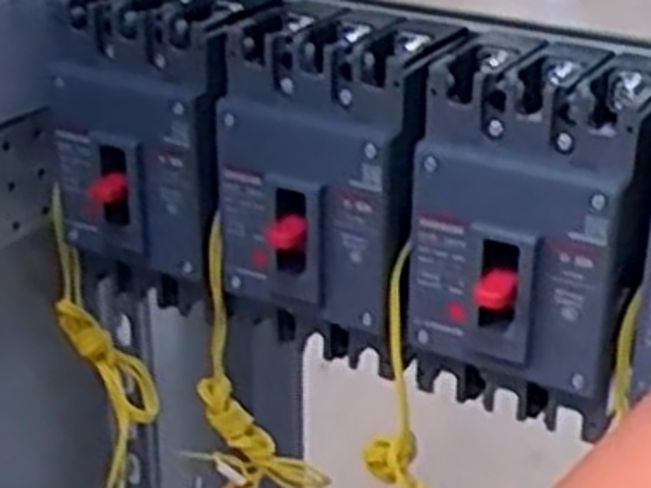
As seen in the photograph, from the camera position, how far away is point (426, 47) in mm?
412

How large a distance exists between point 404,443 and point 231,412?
88mm

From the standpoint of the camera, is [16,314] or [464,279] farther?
[16,314]

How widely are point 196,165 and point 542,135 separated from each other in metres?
0.14

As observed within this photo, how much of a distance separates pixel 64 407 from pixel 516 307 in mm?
324

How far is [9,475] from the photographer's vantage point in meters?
0.61

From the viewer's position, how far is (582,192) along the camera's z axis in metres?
0.37

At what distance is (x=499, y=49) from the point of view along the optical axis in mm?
414

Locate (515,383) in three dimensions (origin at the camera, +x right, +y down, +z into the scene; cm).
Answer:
(6.9, 5.1, 41.6)

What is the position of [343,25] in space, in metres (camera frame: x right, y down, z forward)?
(0.007, -0.084, 0.436)

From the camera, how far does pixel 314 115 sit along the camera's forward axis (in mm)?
423

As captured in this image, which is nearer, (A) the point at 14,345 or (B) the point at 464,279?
(B) the point at 464,279

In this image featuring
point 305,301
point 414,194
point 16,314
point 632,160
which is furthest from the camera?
point 16,314

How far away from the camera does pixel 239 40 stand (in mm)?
433

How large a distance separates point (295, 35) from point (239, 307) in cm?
12.1

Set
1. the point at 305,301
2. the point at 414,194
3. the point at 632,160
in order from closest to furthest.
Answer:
the point at 632,160
the point at 414,194
the point at 305,301

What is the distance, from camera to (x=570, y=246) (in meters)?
0.37

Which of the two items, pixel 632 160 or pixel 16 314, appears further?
pixel 16 314

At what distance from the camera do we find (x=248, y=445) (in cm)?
49.6

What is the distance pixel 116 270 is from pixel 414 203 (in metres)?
0.17

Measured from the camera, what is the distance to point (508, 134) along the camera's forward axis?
1.258ft

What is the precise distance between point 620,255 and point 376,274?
3.69 inches

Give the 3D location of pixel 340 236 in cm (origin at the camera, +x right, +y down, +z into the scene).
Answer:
(0.5, -0.3, 41.9)
